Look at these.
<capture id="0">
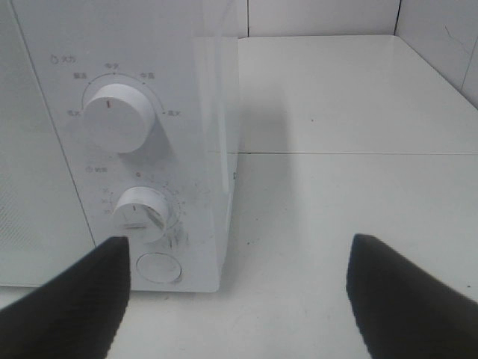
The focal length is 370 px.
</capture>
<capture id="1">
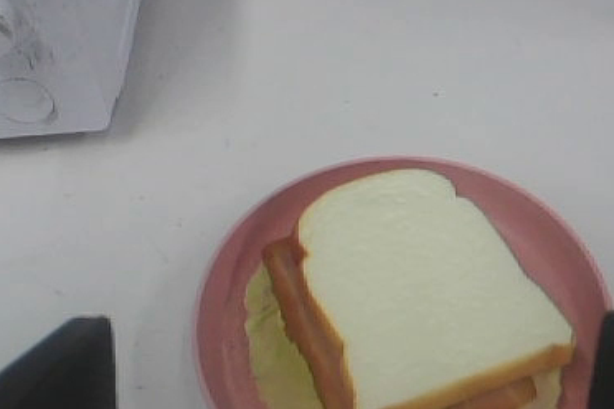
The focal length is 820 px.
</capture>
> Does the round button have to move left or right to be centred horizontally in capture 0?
right
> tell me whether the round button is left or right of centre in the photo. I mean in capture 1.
left
